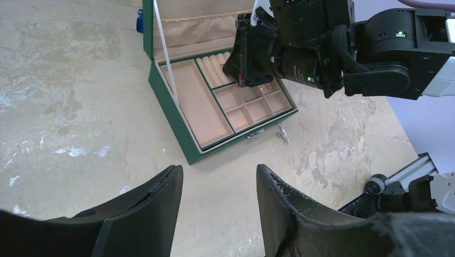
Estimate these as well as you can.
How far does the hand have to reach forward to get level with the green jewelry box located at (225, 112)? Approximately 19.9 cm
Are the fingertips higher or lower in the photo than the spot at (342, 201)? Higher
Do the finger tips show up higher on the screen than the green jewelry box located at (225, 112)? No
